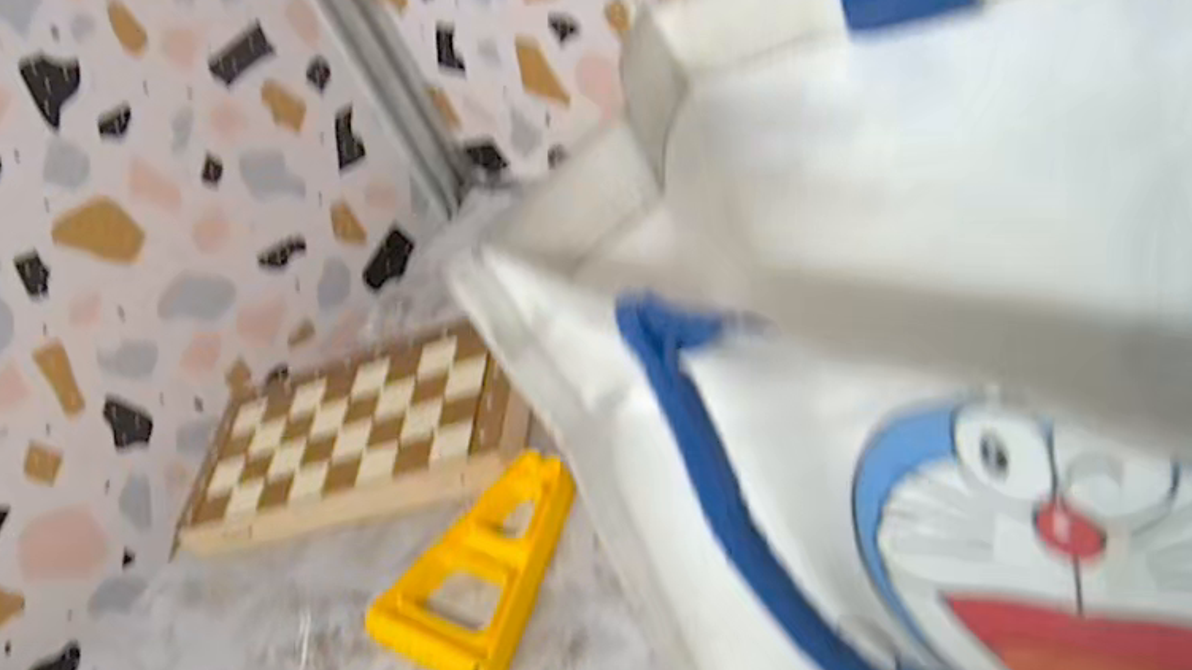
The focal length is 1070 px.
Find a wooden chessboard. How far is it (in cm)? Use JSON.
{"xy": [386, 431], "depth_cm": 65.0}
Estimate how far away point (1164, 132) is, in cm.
32.6
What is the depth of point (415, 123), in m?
0.860
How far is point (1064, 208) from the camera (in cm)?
35.1
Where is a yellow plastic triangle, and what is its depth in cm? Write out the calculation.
Location: (491, 558)
Edge pixels: (427, 669), (506, 470)
Size in pixels = sqrt((506 - 427)**2 + (669 - 470)**2) = 214 px
Physical size ~ 11.3 cm
Distance from the camera = focal length * physical size / size in pixels = 1070 * 11.3 / 214 = 56.5 cm
